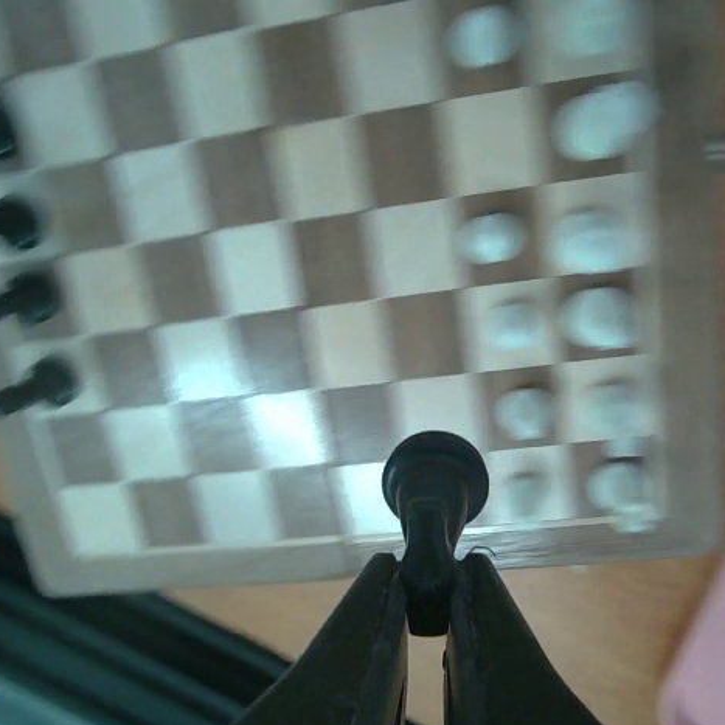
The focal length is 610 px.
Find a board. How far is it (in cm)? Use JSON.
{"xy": [256, 177], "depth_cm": 20.8}
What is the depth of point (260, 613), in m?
0.288
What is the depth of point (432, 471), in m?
0.104
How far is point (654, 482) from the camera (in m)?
0.224
